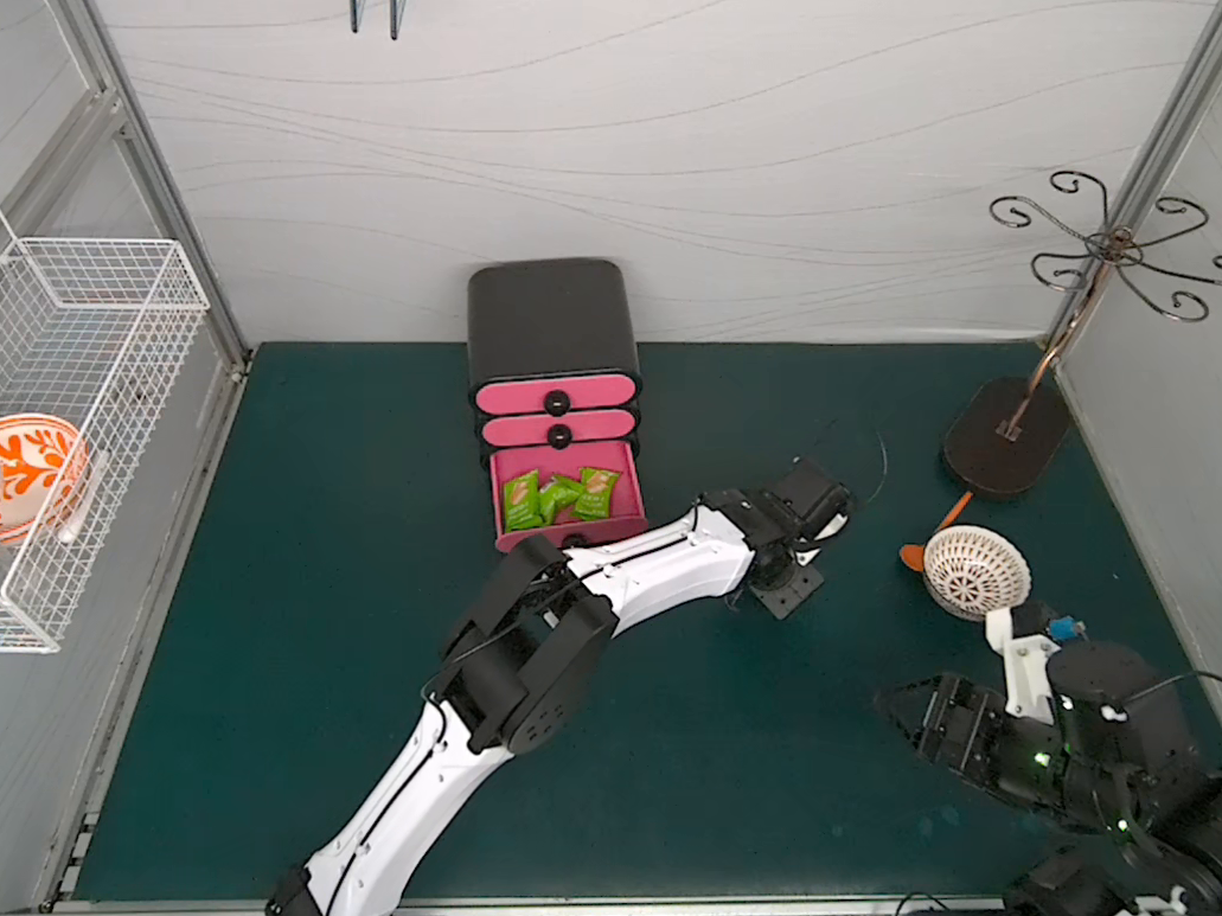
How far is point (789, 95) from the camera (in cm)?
98.4
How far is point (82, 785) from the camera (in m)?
0.902
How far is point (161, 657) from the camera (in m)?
0.943
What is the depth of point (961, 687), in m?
0.646
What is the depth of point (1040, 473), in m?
1.072
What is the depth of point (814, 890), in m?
0.796
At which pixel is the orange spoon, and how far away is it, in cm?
(912, 553), 101.1 cm
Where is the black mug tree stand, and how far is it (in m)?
(1009, 433), 1.122 m
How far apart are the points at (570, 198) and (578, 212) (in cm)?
2.1
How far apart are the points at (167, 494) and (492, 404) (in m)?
0.473
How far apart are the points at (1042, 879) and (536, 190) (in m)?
0.902
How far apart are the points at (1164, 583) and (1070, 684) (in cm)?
64.1
